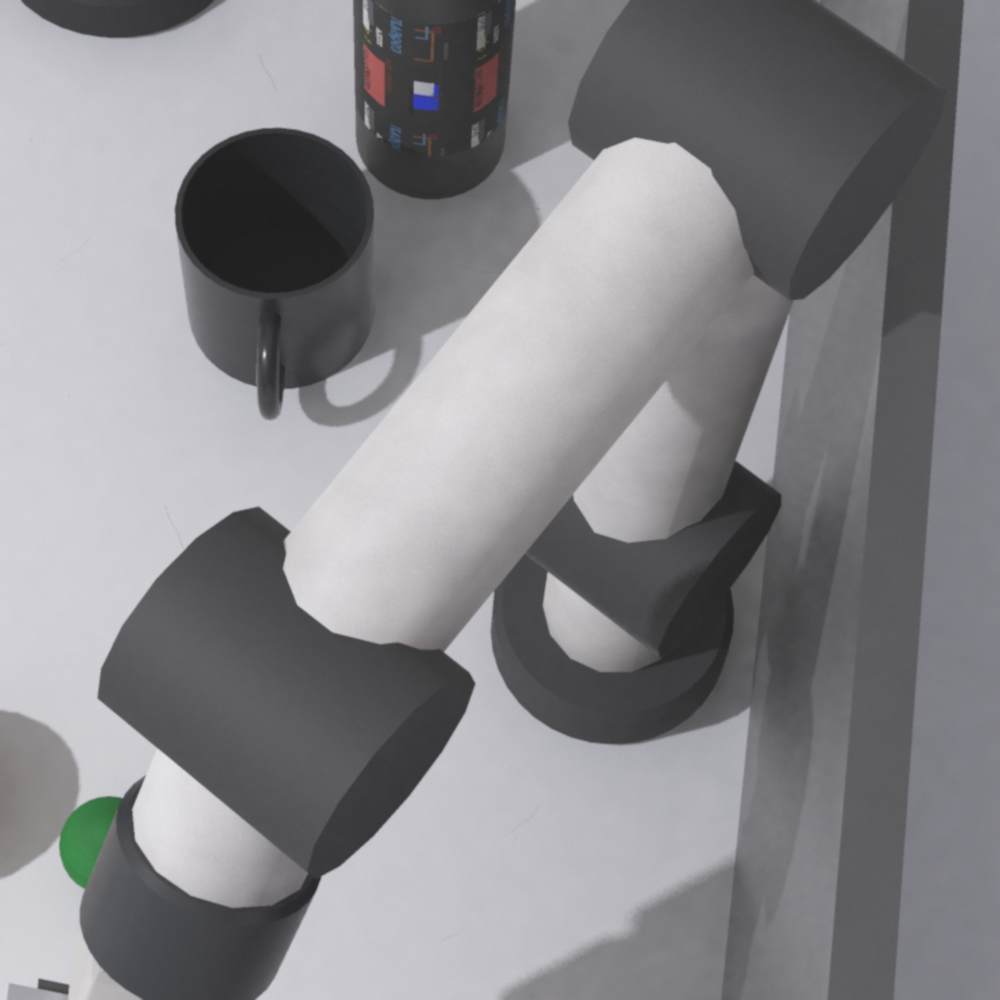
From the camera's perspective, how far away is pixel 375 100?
1240 mm

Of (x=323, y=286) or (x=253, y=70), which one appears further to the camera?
(x=253, y=70)

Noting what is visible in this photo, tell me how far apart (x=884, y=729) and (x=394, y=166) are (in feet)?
1.785

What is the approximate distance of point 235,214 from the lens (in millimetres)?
1262

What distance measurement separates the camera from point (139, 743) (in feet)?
3.854

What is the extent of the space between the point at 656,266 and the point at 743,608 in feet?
1.381

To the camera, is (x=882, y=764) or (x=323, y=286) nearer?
(x=882, y=764)

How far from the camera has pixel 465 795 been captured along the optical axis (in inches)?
46.09

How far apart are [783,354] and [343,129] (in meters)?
0.251

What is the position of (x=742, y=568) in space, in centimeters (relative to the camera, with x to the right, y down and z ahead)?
(10.3, 2.9, 110.3)

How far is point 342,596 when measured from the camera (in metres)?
0.818

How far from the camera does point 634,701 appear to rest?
1.156 m

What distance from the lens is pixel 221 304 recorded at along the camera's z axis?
119.0 cm

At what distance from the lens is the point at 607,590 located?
1.052 m

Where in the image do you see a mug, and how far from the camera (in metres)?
[277,242], 1.282 metres

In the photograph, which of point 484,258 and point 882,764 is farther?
point 484,258

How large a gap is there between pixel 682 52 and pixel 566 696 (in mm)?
411

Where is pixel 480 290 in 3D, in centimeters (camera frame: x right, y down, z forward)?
(-1.0, -10.3, 128.0)
